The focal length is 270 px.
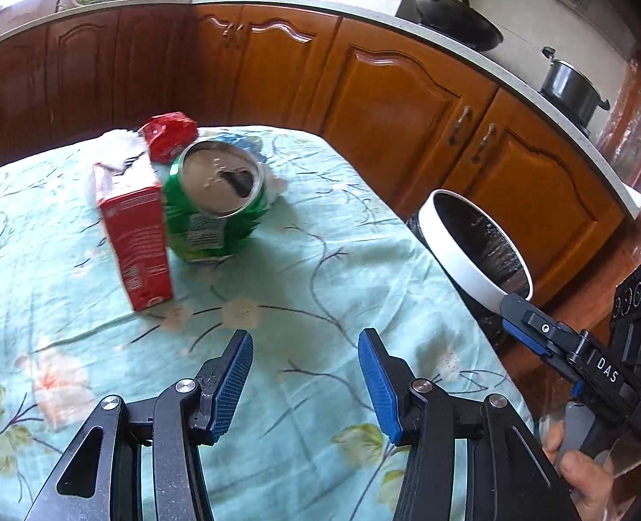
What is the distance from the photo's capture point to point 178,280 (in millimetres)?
163

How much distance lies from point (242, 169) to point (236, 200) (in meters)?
0.022

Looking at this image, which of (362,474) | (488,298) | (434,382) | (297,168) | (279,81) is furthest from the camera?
(279,81)

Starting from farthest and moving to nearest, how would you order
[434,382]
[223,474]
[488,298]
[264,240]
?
[488,298] > [264,240] > [434,382] > [223,474]

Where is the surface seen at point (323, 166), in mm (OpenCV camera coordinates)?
(5, -122, 334)

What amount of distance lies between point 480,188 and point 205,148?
634mm

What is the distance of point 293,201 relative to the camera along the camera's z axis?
0.265 m

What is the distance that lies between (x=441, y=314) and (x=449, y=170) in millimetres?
498

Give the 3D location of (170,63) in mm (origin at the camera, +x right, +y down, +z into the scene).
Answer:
(-723, -995, 919)

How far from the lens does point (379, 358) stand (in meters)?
0.094

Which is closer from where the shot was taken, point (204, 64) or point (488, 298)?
point (488, 298)

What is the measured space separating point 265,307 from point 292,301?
2.1 cm

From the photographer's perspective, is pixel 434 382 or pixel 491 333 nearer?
pixel 434 382

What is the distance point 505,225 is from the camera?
1.817ft

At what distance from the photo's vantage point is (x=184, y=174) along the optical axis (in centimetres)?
12.4

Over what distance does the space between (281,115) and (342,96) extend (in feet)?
0.808

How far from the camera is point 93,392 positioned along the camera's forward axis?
9.4 cm

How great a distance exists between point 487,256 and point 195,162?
1.415ft

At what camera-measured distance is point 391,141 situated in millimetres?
641

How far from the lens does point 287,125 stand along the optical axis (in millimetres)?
808

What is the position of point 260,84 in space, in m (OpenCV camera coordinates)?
(-0.196, -0.616, 0.778)

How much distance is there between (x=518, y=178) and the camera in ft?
1.587

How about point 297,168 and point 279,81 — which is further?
point 279,81
